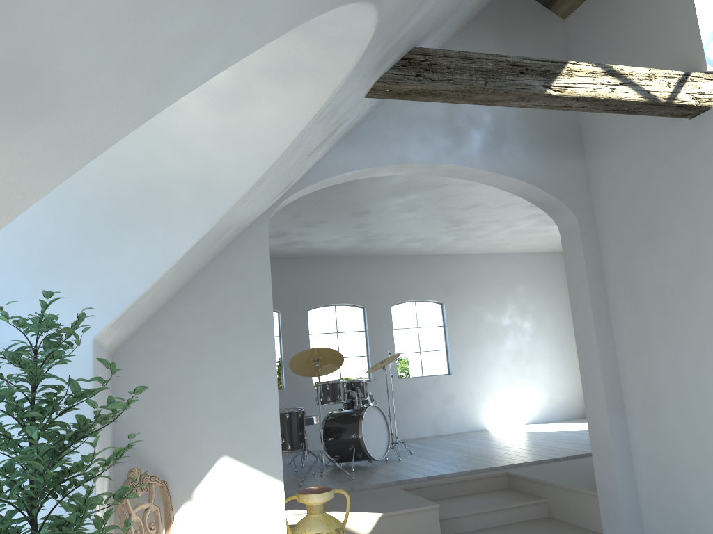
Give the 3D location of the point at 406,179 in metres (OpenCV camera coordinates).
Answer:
(0.51, -0.88, 6.20)

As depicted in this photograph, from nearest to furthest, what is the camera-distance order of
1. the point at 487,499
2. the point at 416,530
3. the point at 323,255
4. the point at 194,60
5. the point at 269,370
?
1. the point at 194,60
2. the point at 269,370
3. the point at 416,530
4. the point at 487,499
5. the point at 323,255

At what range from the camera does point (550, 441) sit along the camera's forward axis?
315 inches

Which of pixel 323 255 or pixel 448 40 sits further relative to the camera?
pixel 323 255

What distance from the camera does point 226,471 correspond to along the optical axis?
12.8 feet

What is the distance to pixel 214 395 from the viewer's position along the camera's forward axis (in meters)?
3.96

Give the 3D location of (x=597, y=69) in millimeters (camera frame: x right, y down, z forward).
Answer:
(1480, -1214, 3799)

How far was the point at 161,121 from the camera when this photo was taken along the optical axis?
2501mm

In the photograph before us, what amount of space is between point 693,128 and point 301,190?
8.93ft

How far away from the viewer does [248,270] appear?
417 centimetres

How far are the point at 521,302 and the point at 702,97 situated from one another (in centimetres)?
696

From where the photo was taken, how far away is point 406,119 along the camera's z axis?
15.7 feet

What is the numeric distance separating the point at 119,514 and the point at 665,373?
147 inches

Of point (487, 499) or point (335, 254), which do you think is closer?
point (487, 499)

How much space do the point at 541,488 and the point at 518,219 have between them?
382 cm

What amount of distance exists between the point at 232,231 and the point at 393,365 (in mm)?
6151

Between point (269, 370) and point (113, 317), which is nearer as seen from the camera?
point (113, 317)

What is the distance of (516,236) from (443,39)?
5.38 m

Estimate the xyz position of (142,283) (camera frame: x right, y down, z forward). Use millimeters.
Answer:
(-972, 74, 2804)

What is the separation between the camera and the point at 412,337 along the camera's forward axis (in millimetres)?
10120

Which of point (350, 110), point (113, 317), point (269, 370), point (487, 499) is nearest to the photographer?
point (113, 317)

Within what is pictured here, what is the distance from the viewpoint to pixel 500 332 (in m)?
10.5

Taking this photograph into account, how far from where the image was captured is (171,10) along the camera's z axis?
0.85 metres
